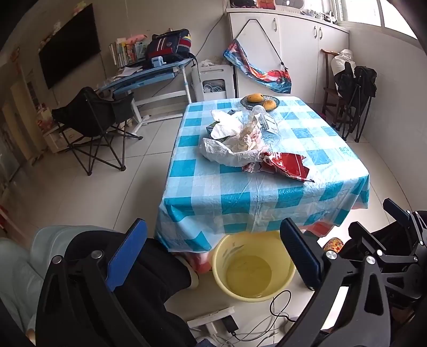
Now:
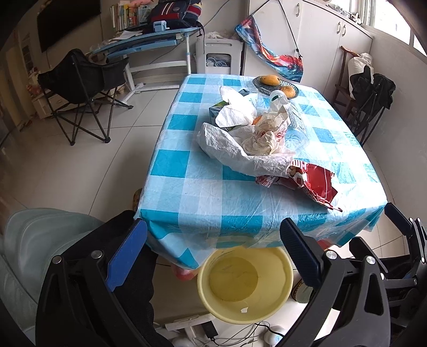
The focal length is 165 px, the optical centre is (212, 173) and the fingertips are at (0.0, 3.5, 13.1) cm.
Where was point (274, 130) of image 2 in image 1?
[249, 133]
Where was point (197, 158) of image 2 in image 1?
[201, 163]
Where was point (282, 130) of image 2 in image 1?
[255, 132]
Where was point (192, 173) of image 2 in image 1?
[198, 172]
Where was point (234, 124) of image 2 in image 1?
[225, 135]
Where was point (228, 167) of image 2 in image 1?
[223, 165]
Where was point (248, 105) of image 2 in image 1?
[235, 121]
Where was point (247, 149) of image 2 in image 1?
[234, 150]
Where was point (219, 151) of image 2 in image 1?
[215, 154]
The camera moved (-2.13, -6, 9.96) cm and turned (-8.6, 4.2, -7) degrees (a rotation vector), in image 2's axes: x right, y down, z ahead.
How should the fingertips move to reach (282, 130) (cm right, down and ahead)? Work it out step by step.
Same point in image 1: (255, 132)
Lens distortion: too large to triangulate
Depth by eye: about 21.1 cm
Right of the camera: about 9.8 cm
Down from the camera: about -6.0 cm
From the fingertips = (right, down, depth) - fingertips = (9.8, -6.0, 21.1) - (0.0, 3.5, 13.1) = (9.8, -9.5, 8.0) cm
Between the fingers? no
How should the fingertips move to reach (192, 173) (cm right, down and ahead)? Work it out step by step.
Same point in image 1: (198, 172)
Lens distortion: small
Without the rotation = (198, 172) rotated by (8.6, -4.2, 7) degrees = (187, 144)
Parallax in y = 144 - 173 = -29 px
Pixels from centre = 144 - 173 = -29 px
Depth = (focal length * move down - pixels from centre * move ahead) / parallax = (165 * (-6) - (-29) * 9.96) / (-29) = (-990 - (-288.84)) / (-29) = -701.16 / (-29) = 24.2 cm
Right of the camera = (x - centre x) * depth / focal length = (192 - 212) * 24.2 / 165 = -2.9 cm
Down from the camera = (y - centre y) * depth / focal length = (173 - 173) * 24.2 / 165 = 0.0 cm
From the fingertips = (right, down, depth) - fingertips = (-2.9, 0.0, 24.2) - (0.0, 3.5, 13.1) = (-2.9, -3.5, 11.1) cm
Between the fingers? no
